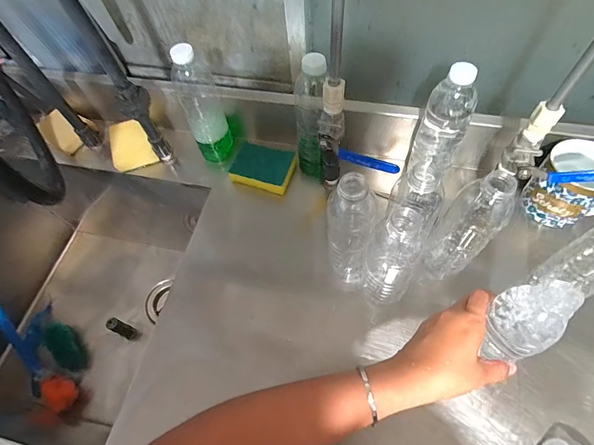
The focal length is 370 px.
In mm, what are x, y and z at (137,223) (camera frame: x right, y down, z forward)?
(-493, 4, 1129)

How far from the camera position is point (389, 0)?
0.54 m

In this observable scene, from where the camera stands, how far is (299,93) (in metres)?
0.51

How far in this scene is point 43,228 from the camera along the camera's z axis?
0.97 meters

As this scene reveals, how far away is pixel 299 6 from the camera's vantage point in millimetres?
537

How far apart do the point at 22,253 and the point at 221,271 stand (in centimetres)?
75.8

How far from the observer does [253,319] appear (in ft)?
1.72

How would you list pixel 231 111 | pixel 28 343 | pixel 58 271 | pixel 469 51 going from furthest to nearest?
1. pixel 58 271
2. pixel 28 343
3. pixel 231 111
4. pixel 469 51

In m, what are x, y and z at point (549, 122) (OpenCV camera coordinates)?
(0.293, -0.116, 0.424)

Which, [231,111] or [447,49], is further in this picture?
[231,111]

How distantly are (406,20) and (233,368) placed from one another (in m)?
0.57

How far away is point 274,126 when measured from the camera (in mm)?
729

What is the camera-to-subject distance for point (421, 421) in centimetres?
45.5

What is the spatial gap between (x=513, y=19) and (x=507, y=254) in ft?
1.09

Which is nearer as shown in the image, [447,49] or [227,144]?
[447,49]

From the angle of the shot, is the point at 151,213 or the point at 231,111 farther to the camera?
the point at 151,213

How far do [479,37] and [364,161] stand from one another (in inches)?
10.60

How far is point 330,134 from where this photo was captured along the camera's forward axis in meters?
0.50

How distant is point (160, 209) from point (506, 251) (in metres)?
0.95

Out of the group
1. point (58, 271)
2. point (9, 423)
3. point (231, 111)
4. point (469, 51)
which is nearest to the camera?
point (469, 51)

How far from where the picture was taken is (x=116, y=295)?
3.471 feet

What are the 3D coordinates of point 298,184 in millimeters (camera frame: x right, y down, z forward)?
(2, -65, 633)

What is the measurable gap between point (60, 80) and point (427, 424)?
84.4 centimetres
